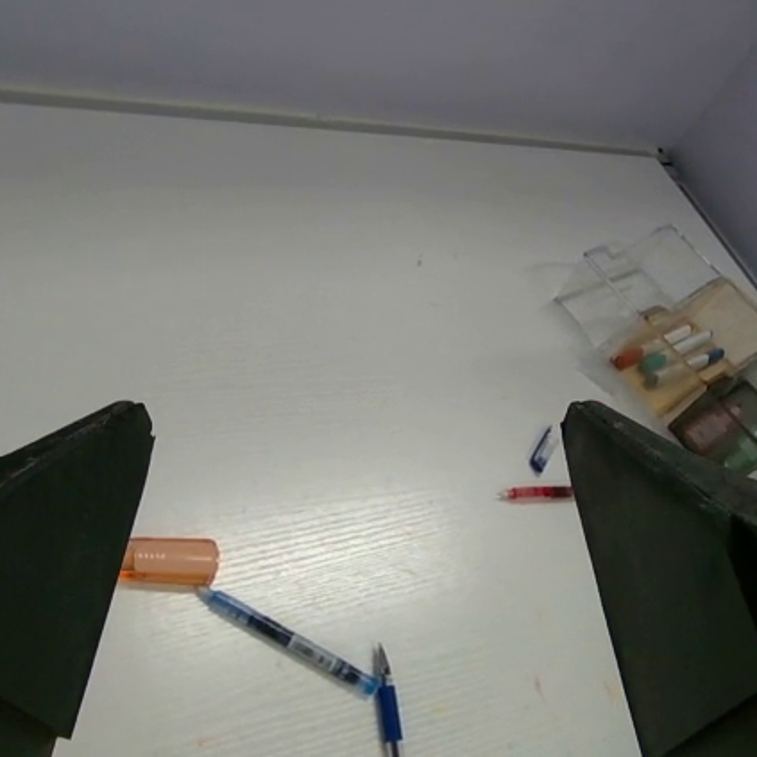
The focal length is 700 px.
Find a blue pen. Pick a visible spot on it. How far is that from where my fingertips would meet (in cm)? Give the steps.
Where the fingertips would meet: at (355, 414), depth: about 14.9 cm
Blue pen: at (217, 600), depth: about 40.5 cm
Ahead = object depth - fingertip depth = 40.5 - 14.9 = 25.6 cm
Right of the fingertips: about -9.0 cm
Down from the fingertips: about 13.6 cm
Straight-line distance = sqrt(ahead^2 + right^2 + down^2) = sqrt(25.6^2 + (-9.0)^2 + 13.6^2) = 30.4 cm
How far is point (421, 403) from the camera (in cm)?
55.4
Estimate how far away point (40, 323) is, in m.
0.482
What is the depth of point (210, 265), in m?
0.566
